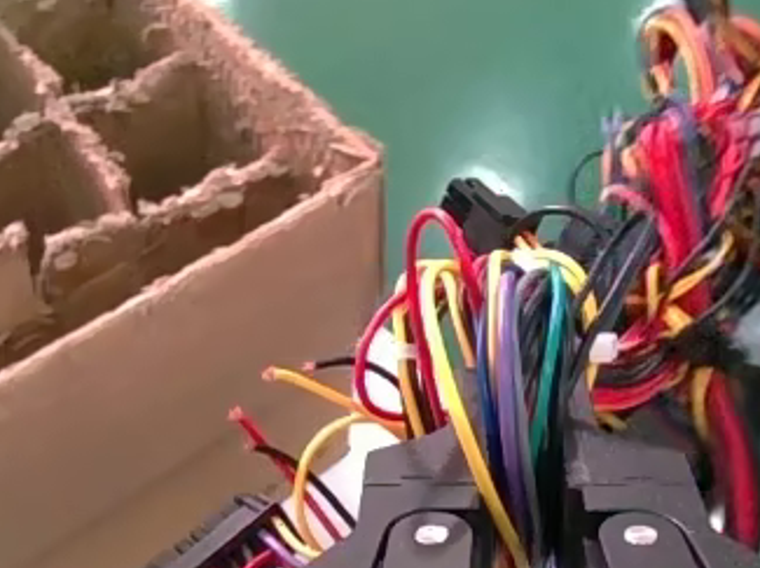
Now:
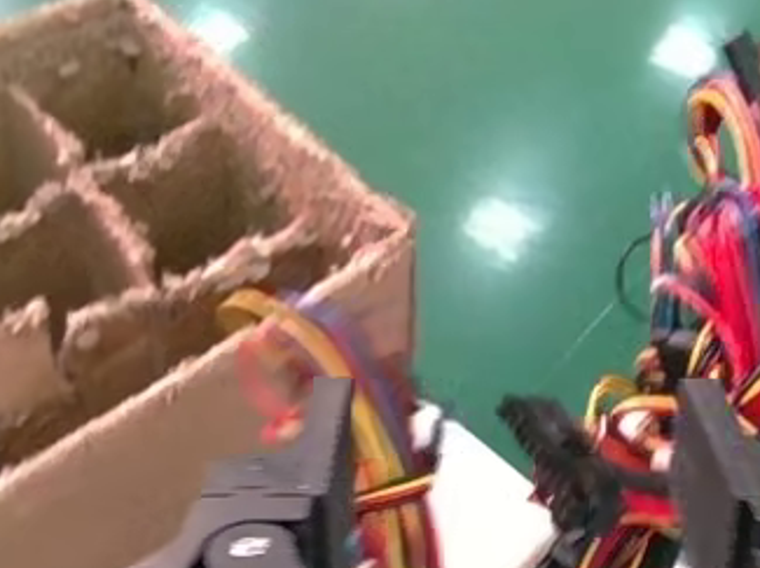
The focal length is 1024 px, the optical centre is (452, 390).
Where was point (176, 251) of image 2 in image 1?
[151, 179]
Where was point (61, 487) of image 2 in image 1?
[38, 396]
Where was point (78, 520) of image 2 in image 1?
[54, 430]
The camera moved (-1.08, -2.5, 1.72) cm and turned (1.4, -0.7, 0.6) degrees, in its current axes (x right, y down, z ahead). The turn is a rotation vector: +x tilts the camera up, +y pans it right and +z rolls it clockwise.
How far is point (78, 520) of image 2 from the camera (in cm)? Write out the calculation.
In image 1: (54, 430)
Lens distortion: small
Without the rotation = (54, 430) rotated by (-1.4, 0.7, -0.6) degrees = (68, 459)
Parallax in y = 459 - 520 = -61 px
Pixels from centre = 459 - 390 = 69 px
Depth = (focal length * move down - pixels from centre * move ahead) / parallax = (1024 * (-2.5) - 69 * 1.72) / (-61) = (-2560 - 118.68) / (-61) = -2678.68 / (-61) = 43.9 cm
